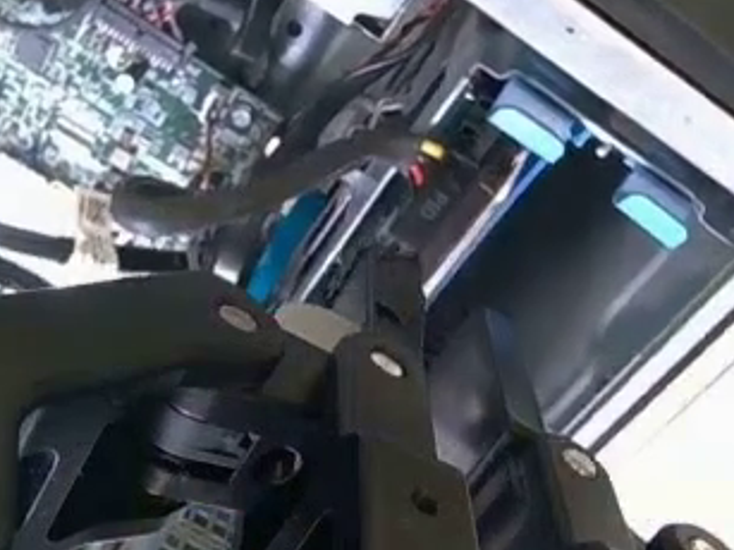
* **estimated depth of point x=335, y=338:** 12 centimetres
* **point x=615, y=367 distance from viewpoint:** 22 centimetres
* **depth of point x=632, y=481:** 43 centimetres
* **estimated depth of point x=142, y=438:** 10 centimetres
* **depth to point x=144, y=130:** 35 centimetres
* **point x=283, y=295 z distance from camera:** 27 centimetres
* **point x=108, y=398 depth estimate:** 9 centimetres
* **point x=283, y=295 to point x=144, y=130 straight line:** 12 centimetres
